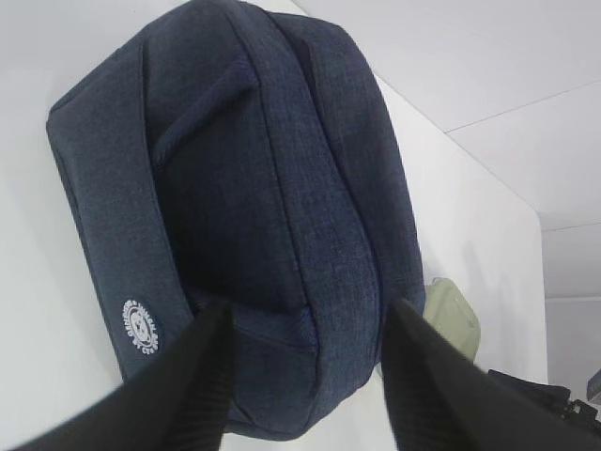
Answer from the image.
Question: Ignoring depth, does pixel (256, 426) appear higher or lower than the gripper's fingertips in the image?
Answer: Pixel (256, 426) is lower in the image.

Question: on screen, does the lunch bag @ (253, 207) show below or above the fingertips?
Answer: The lunch bag @ (253, 207) appears above the fingertips in the 2D image.

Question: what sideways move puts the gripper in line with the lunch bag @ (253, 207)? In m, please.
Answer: 0.024 m left, approximately.

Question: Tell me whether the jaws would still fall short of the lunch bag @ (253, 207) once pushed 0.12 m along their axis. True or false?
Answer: False

